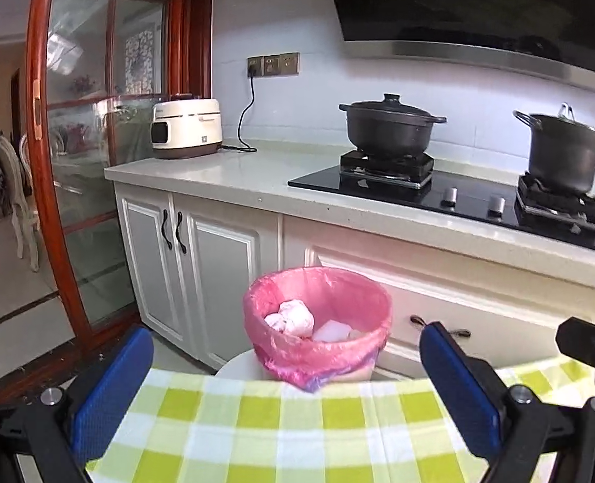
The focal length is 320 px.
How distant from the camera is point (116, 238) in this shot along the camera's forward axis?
132.1 cm

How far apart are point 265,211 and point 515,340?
23.38 inches

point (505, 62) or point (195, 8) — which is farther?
point (195, 8)

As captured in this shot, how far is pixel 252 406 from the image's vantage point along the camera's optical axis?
40.4cm

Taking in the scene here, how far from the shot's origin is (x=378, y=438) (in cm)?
35.3

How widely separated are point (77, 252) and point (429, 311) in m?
1.305

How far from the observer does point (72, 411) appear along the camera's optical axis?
2.49 inches

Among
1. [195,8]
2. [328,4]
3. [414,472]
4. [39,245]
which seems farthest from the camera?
[39,245]

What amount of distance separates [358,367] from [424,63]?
95.8 cm

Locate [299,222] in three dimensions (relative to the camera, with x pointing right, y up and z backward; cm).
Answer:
(0.5, 3.9, -67.4)

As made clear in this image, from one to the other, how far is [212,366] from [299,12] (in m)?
1.398

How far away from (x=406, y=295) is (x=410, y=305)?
25mm

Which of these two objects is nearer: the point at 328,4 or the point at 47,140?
the point at 47,140

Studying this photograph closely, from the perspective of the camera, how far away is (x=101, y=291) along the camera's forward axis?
4.204 ft

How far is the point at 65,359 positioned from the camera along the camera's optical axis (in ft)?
3.735

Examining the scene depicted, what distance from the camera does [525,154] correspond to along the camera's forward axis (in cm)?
83.0

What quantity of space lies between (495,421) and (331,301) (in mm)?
592

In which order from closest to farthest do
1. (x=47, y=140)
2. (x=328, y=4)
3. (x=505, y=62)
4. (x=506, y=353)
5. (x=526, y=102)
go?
1. (x=506, y=353)
2. (x=505, y=62)
3. (x=526, y=102)
4. (x=47, y=140)
5. (x=328, y=4)

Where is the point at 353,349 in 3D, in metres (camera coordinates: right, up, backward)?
(0.080, -0.153, -0.441)

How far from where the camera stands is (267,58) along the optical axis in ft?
3.918

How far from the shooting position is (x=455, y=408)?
8.4cm

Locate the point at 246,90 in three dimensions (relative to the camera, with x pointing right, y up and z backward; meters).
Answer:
(-0.218, 0.661, -1.299)

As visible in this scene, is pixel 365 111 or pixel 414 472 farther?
pixel 365 111
